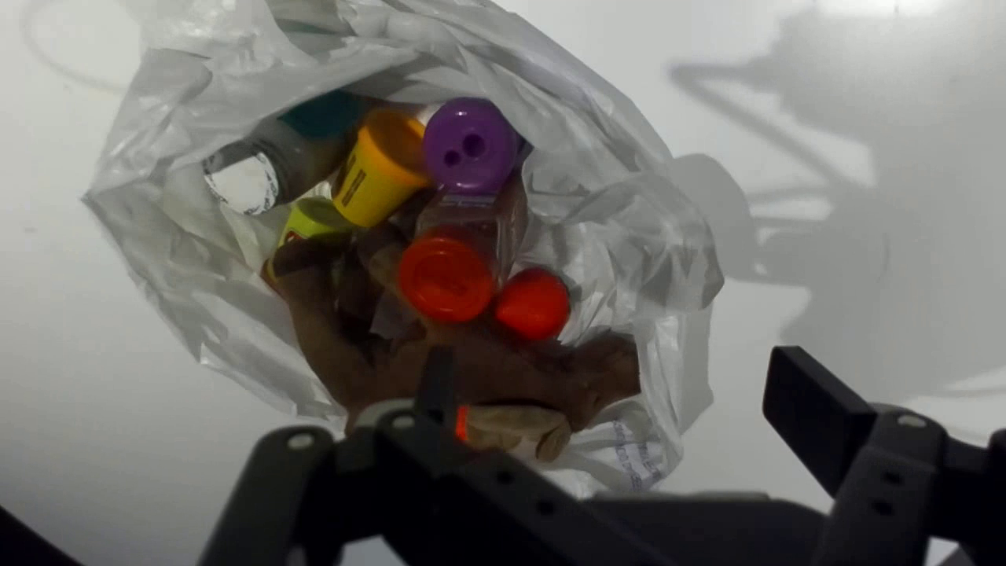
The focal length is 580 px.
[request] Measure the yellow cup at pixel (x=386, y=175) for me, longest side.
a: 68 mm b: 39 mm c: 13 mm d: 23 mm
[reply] a
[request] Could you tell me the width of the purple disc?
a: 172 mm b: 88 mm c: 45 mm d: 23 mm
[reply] c
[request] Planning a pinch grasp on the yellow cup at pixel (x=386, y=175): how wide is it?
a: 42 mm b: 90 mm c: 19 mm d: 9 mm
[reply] a
